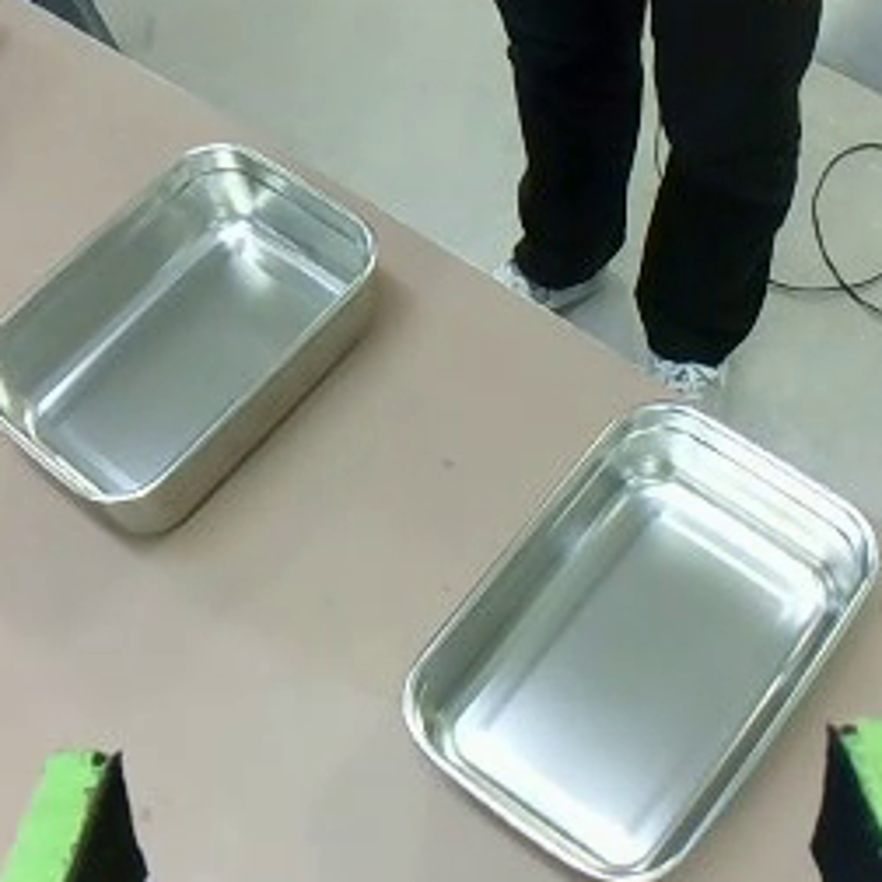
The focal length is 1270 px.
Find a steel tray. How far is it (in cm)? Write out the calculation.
Pixel: (614, 677)
Endpoints: (523, 540), (772, 739)
Size in pixels = √((772 - 523)² + (739 - 540)²) = 319 px
Actual size ≈ 13.3 cm
Distance = focal length · actual size / size in pixels = 1270 · 13.3 / 319 = 52.9 cm
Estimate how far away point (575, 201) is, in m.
1.51
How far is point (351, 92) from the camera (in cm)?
199.2
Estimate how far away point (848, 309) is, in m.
1.68
